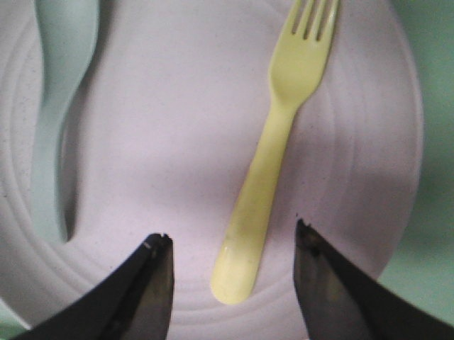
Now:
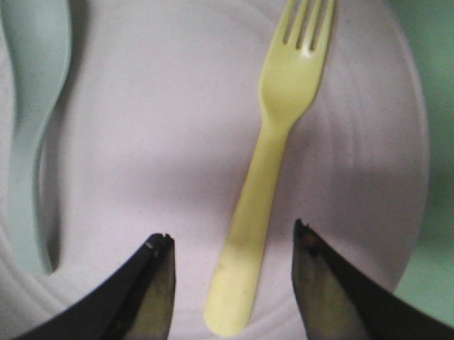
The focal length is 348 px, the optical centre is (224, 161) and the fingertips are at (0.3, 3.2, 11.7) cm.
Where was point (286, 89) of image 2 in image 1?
[294, 75]
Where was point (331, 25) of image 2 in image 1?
[336, 18]
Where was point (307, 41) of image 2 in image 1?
[313, 32]
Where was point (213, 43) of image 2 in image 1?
[228, 32]
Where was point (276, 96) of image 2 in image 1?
[284, 80]
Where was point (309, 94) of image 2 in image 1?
[314, 80]
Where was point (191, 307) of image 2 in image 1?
[197, 277]
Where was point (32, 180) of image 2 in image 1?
[55, 151]
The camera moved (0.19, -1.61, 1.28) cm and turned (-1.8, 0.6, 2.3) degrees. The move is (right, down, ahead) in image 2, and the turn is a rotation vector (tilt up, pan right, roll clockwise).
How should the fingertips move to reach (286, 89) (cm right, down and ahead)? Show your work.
In image 1: (294, 75)
Lens distortion: small
Corrected for the turn = (294, 75) rotated by (1.8, -0.6, -2.3) degrees = (287, 61)
Disparity in y = 61 - 89 = -28 px
Pixels from centre = 61 - 161 = -100 px
Depth = (focal length × move down - pixels from centre × move ahead) / disparity = (348 × (-1.61) - (-100) × 1.28) / (-28) = (-560.28 - (-128)) / (-28) = -432.28 / (-28) = 15.4 cm
Right of the camera = (x - centre x) × depth / focal length = (286 - 224) × 15.4 / 348 = 2.7 cm
Down from the camera = (y - centre y) × depth / focal length = (89 - 161) × 15.4 / 348 = -3.2 cm
From the fingertips = (right, down, depth) - fingertips = (2.7, -3.2, 15.4) - (0.3, 3.2, 11.7) = (2.4, -6.4, 3.7) cm
Between the fingers? no
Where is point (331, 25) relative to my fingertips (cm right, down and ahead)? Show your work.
In image 1: (336, 18)
Lens distortion: small
Corrected for the turn = (336, 18) rotated by (1.8, -0.6, -2.3) degrees = (327, 1)
Disparity in y = 1 - 25 = -24 px
Pixels from centre = 1 - 161 = -160 px
Depth = (focal length × move down - pixels from centre × move ahead) / disparity = (348 × (-1.61) - (-160) × 1.28) / (-24) = (-560.28 - (-204.8)) / (-24) = -355.48 / (-24) = 14.8 cm
Right of the camera = (x - centre x) × depth / focal length = (331 - 224) × 14.8 / 348 = 4.6 cm
Down from the camera = (y - centre y) × depth / focal length = (25 - 161) × 14.8 / 348 = -5.8 cm
From the fingertips = (right, down, depth) - fingertips = (4.6, -5.8, 14.8) - (0.3, 3.2, 11.7) = (4.3, -9.0, 3.1) cm
Between the fingers? no
